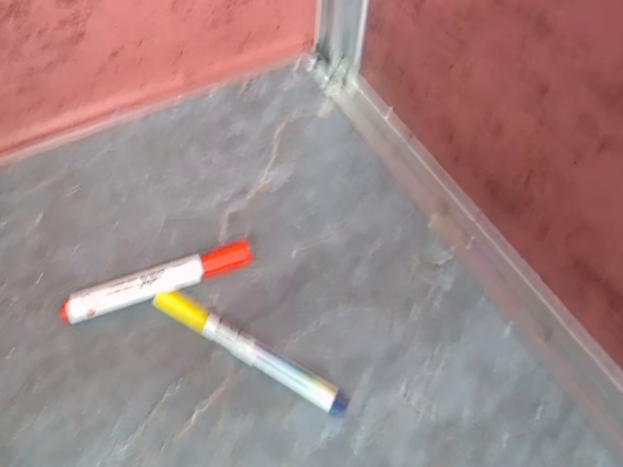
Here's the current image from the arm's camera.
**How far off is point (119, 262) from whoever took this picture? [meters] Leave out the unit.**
0.390

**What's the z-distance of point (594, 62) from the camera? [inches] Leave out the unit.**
14.4

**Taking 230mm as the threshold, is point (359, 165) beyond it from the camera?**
Yep

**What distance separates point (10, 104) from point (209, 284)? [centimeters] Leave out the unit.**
26.6

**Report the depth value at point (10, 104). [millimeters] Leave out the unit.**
448

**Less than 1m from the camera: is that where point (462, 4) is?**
Yep

